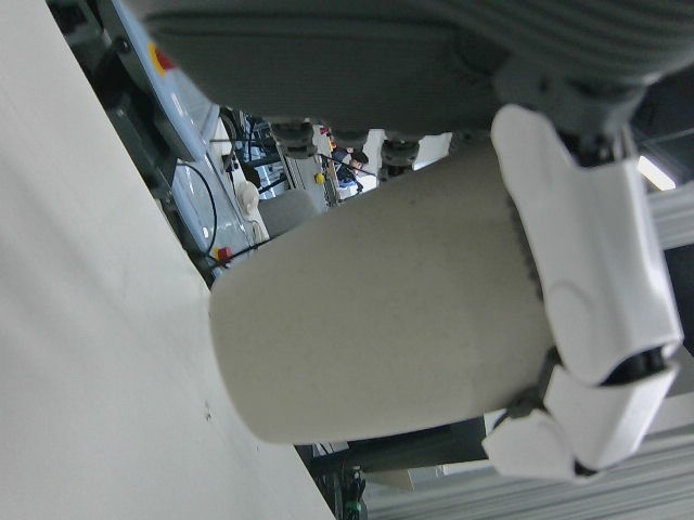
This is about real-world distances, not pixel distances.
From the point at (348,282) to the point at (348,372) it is 0.020 m.
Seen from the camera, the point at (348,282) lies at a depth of 0.110 m.
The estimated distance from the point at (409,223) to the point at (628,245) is 0.047 m.
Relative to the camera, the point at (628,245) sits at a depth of 0.070 m.
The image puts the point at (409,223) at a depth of 0.109 m.
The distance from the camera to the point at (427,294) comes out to 0.103 m.
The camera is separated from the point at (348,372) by 0.110 m.
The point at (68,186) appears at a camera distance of 0.353 m.
